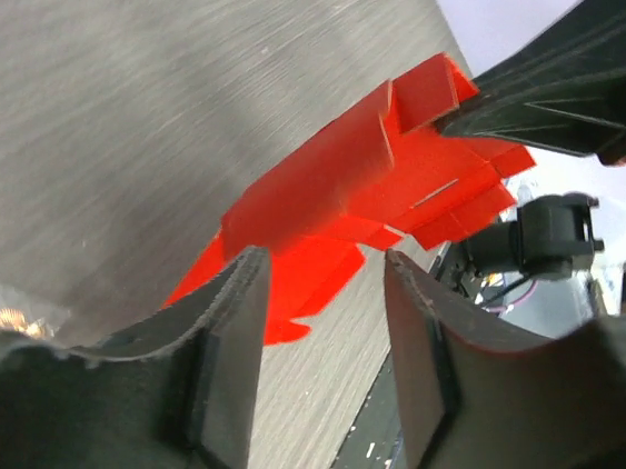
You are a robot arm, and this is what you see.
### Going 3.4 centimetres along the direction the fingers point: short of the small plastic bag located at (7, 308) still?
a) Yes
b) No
b

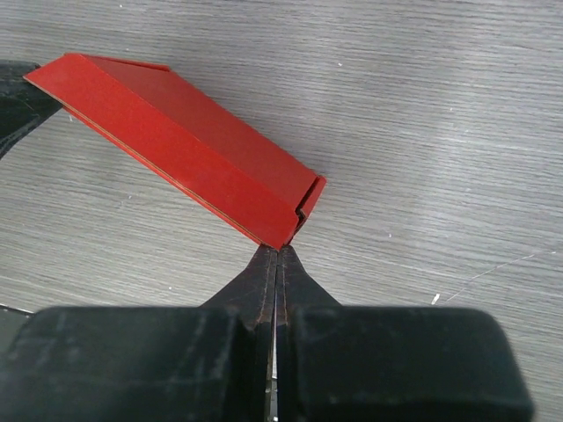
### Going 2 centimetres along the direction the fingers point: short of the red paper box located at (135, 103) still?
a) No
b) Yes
b

